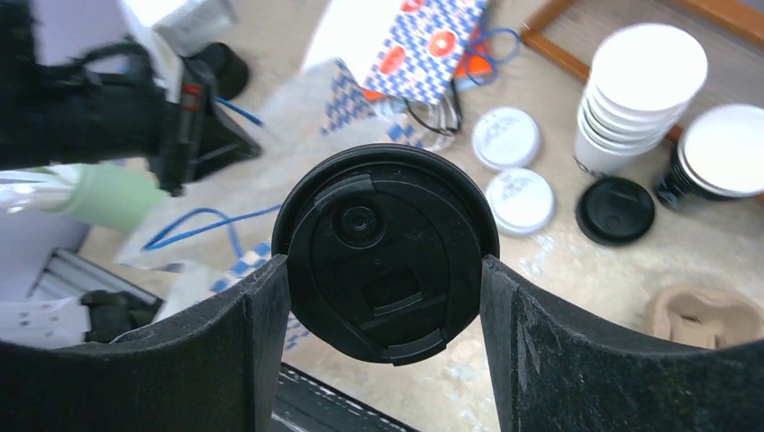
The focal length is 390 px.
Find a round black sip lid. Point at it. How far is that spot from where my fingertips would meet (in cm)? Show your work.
Where the fingertips would meet: at (385, 262), depth ≈ 15.0 cm
Round black sip lid: at (386, 234), depth ≈ 13.8 cm
Forward = object depth − fingertip depth = 13.8 − 15.0 = -1.2 cm
Right of the fingertips ≈ 0.0 cm
Down from the fingertips ≈ -1.1 cm
Straight-line distance = √(forward² + right² + down²) = √((-1.2)² + 0.0² + (-1.1)²) = 1.6 cm
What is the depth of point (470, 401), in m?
0.489
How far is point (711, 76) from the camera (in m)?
0.508
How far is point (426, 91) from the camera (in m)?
0.579
